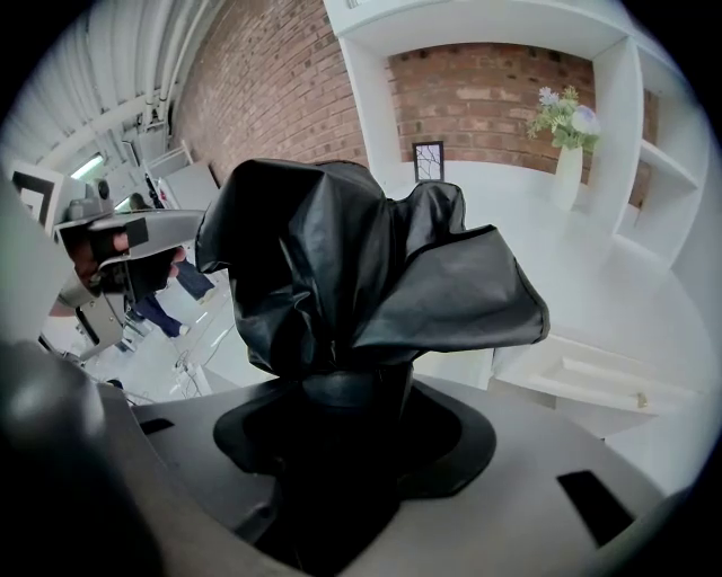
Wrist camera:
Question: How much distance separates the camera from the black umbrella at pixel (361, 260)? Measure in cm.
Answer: 7.6 cm

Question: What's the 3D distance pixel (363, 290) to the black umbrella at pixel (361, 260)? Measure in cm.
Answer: 1.3 cm

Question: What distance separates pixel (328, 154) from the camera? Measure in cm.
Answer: 75.1 cm

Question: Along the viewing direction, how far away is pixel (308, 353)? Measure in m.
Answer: 0.080 m

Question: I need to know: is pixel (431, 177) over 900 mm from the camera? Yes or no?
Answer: no

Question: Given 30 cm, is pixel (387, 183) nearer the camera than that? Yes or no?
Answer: no

